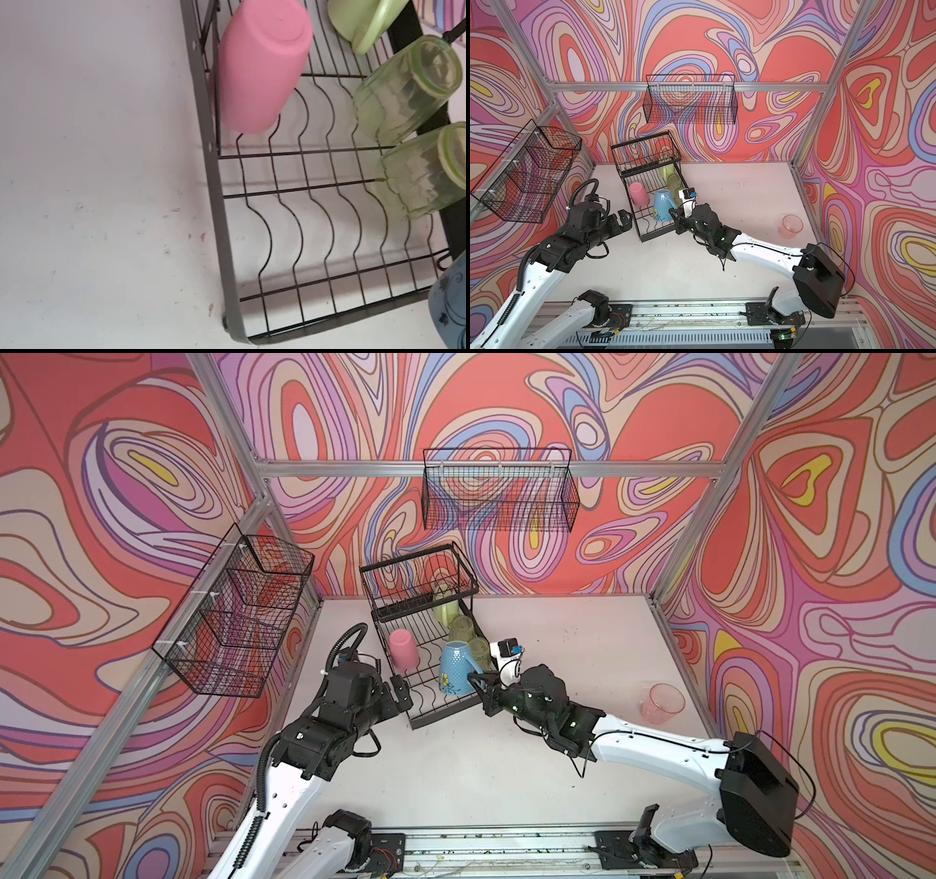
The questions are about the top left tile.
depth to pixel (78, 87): 35 cm
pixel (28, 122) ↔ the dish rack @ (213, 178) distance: 17 cm
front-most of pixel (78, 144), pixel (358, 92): pixel (78, 144)
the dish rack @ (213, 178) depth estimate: 28 cm
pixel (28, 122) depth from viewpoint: 32 cm
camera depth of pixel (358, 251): 33 cm
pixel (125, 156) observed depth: 33 cm
